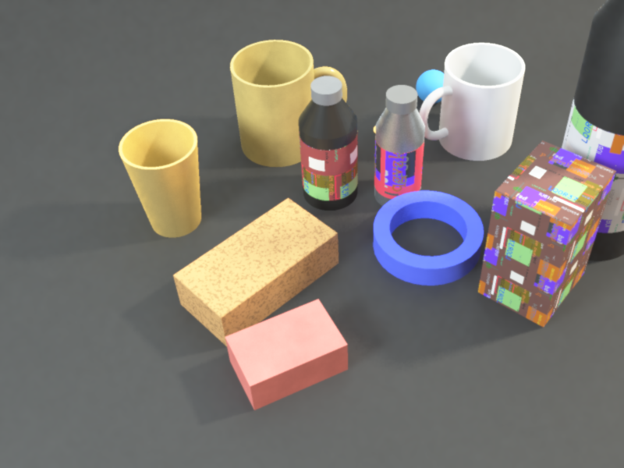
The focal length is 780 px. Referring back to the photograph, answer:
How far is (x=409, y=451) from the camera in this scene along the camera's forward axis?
62.9 centimetres

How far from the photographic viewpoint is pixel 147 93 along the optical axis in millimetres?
986

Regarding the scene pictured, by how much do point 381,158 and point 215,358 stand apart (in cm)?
25.8

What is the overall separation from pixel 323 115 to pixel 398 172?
0.099m

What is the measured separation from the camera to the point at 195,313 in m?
0.725

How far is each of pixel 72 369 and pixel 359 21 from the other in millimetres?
632

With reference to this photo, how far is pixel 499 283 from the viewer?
711mm

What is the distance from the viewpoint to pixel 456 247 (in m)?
0.780

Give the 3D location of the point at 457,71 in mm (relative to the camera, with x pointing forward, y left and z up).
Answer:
(871, -163, 182)

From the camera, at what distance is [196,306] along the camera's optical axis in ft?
2.334

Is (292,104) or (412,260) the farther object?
(292,104)

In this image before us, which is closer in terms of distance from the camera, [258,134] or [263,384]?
[263,384]

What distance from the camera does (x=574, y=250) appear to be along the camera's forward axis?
664mm

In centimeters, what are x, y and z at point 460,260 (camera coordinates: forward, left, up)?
(73.6, -14.0, -2.5)

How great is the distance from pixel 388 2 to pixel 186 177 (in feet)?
1.676

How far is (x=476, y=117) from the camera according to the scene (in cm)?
82.8

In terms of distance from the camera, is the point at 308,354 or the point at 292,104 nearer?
the point at 308,354
